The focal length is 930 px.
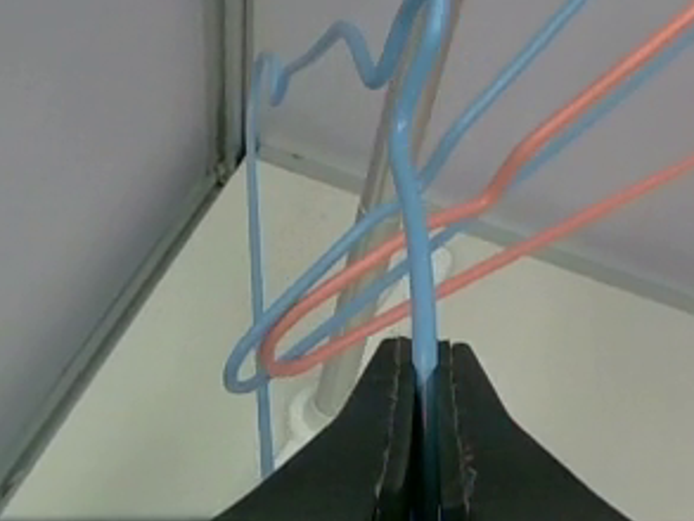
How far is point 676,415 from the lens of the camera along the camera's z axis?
0.706 metres

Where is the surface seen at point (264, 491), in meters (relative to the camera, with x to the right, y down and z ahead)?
(-0.008, 0.022, 0.089)

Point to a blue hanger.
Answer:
(401, 162)

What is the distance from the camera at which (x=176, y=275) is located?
0.752 meters

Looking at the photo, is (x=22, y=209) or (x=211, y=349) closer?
(x=22, y=209)

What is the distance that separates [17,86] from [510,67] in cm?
34.0

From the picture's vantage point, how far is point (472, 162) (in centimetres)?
77.9

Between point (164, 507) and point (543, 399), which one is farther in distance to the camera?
point (543, 399)

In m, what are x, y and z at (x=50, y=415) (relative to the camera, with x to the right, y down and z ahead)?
(-0.208, 0.110, 0.681)

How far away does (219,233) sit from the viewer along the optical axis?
784 millimetres

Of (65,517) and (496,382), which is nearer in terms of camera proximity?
(65,517)

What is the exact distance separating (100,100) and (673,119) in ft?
1.334

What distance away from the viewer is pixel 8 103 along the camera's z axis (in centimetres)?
53.1

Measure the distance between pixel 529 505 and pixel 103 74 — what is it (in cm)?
58.0

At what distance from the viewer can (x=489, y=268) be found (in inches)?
29.84

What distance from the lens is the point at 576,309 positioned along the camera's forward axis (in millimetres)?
765

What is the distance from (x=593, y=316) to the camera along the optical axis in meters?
0.762

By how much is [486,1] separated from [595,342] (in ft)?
0.945
